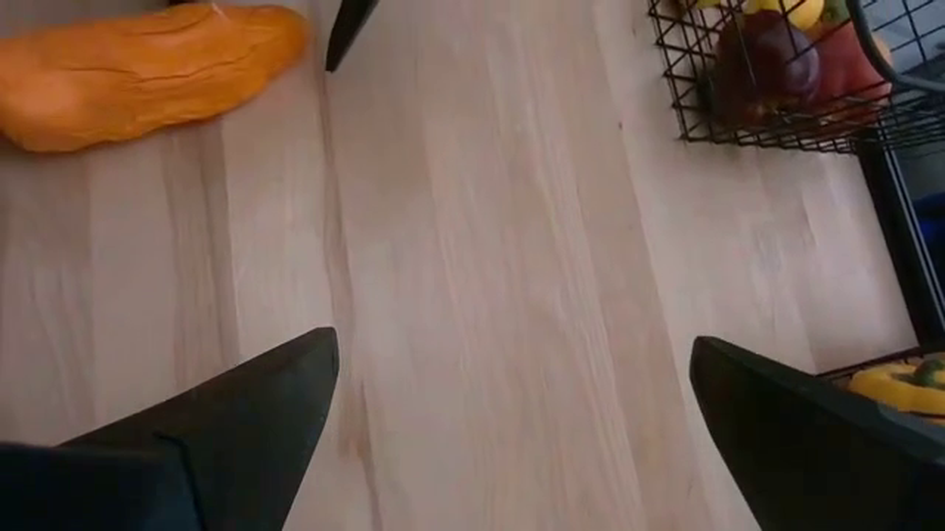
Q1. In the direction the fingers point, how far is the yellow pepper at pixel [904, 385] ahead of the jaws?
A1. About 16.9 cm, forward only.

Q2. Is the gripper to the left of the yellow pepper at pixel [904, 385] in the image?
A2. yes

